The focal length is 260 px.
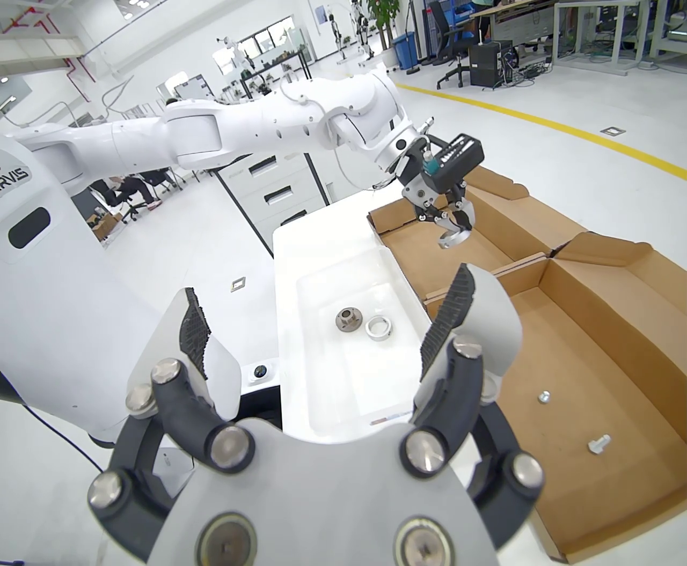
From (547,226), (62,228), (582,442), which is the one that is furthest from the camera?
(547,226)

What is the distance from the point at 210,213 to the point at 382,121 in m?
3.354

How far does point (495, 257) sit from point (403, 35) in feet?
19.393

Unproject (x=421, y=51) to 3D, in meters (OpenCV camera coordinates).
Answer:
(1.694, -4.077, 4.468)

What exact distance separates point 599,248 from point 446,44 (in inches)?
188.31

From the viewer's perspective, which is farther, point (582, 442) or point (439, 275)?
point (439, 275)

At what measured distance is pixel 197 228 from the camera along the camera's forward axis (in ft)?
10.124

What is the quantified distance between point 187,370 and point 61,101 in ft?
25.302

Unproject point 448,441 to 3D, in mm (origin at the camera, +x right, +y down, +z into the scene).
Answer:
(28, 39, 58)

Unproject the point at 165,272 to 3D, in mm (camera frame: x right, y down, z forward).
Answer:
(-1652, -17, 2589)

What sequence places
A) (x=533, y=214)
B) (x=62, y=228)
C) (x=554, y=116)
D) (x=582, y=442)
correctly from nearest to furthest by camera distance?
1. (x=582, y=442)
2. (x=62, y=228)
3. (x=533, y=214)
4. (x=554, y=116)

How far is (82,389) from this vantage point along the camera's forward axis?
347 mm

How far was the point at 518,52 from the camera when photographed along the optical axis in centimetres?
303.1

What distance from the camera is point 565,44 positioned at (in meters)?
2.764

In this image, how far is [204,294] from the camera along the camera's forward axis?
6.686 feet

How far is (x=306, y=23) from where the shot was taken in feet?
16.339

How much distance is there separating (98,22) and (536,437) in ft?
26.229

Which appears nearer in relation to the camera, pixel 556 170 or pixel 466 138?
pixel 466 138

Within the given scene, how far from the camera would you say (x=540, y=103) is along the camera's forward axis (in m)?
2.232

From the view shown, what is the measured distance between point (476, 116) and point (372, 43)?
4278 millimetres

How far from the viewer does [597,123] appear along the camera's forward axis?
1725 mm

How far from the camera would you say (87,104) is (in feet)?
16.515

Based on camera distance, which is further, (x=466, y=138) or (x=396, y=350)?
(x=396, y=350)
